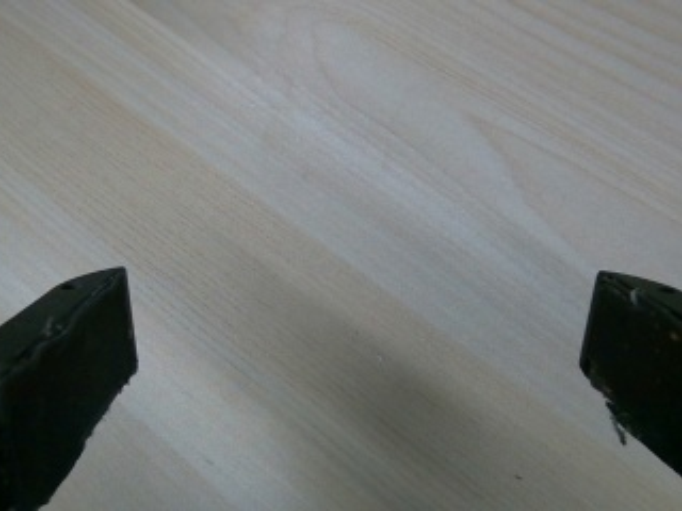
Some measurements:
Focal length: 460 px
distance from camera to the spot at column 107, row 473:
14.1 centimeters
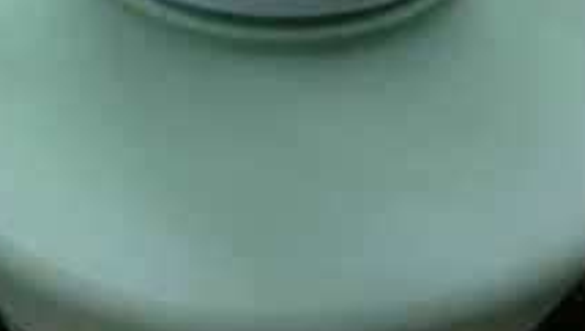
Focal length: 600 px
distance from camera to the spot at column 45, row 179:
4.8 centimeters
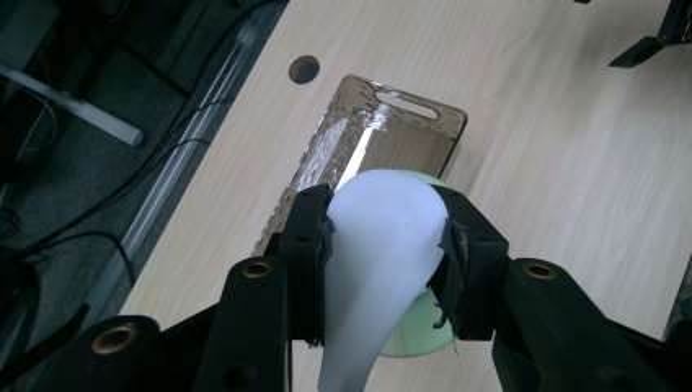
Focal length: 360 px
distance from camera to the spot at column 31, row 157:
147.7 centimeters
